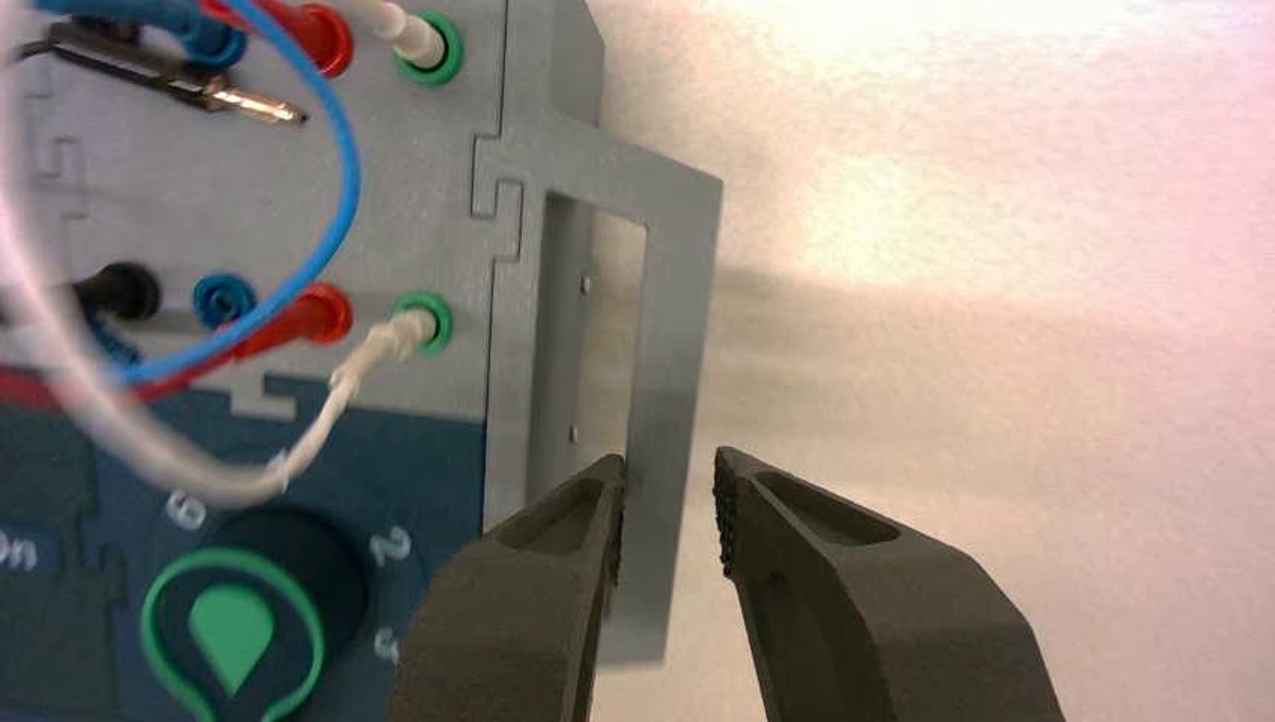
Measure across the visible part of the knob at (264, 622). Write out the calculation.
True size ~ 3.9 cm
Edges: (194, 552), (319, 677)
Size in the image = sqrt((319 - 194)**2 + (677 - 552)**2) = 177 px
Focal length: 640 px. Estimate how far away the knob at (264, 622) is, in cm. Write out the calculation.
Depth = focal length * true size / size in the image = 640 * 3.9 / 177 = 14.1 cm
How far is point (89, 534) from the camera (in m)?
0.163
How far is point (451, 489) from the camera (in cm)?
15.1
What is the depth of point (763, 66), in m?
0.203
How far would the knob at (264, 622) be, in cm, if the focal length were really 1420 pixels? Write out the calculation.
Depth = focal length * true size / size in the image = 1420 * 3.9 / 177 = 31.3 cm
